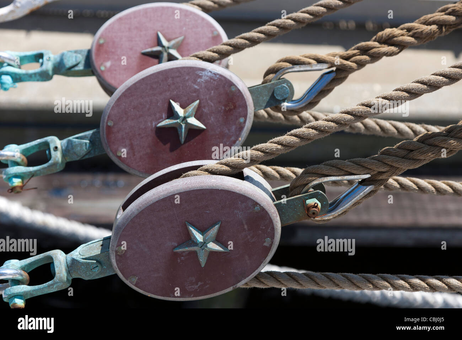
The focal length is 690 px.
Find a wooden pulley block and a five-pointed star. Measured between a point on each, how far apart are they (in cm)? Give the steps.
Wooden pulley block: at (194, 232), depth ≈ 86.2 cm
Five-pointed star: at (202, 242), depth ≈ 86.6 cm
Offset across the image ≈ 1.6 cm
Depth offset = 86.6 − 86.2 = 0.4 cm
Straight-line distance = √(offset across the image² + depth offset²) = √(1.6² + 0.4²) = 1.6 cm
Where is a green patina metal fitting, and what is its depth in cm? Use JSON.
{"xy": [297, 204], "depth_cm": 89.1}
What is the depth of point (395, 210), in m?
1.320
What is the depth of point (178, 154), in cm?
99.4
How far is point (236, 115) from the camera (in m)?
0.994
